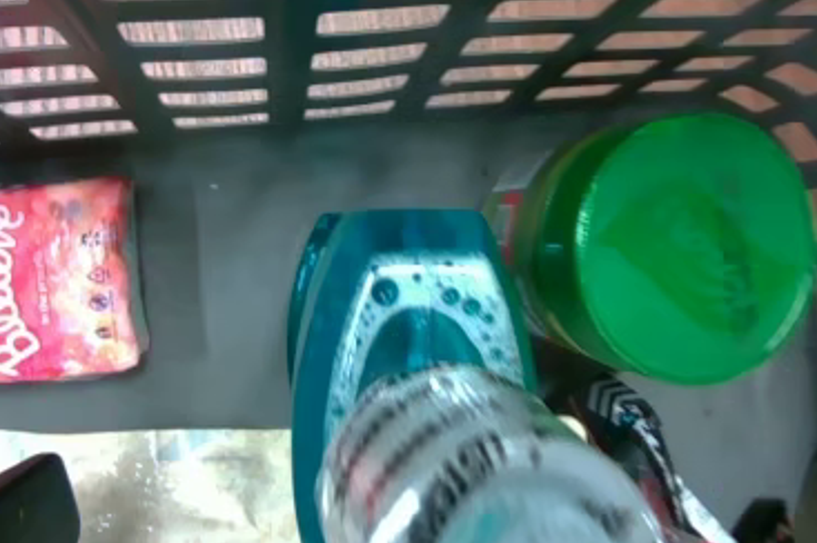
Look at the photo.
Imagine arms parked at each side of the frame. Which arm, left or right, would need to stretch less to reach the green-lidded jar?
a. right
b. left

a.

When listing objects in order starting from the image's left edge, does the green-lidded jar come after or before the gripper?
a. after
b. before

a.

